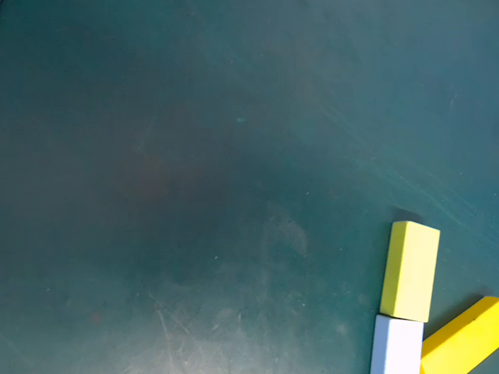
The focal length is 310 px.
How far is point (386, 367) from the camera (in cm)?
19.6
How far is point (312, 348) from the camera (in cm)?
19.4
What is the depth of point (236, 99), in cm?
18.2
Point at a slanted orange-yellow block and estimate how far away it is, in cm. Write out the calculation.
Pixel: (473, 335)
Edge pixels: (445, 325), (477, 365)
Size in pixels = sqrt((477 - 445)^2 + (365 - 325)^2) = 51 px
Physical size ≈ 3.5 cm
Distance from the camera = focal length * physical size / size in pixels = 310 * 3.5 / 51 = 21.3 cm
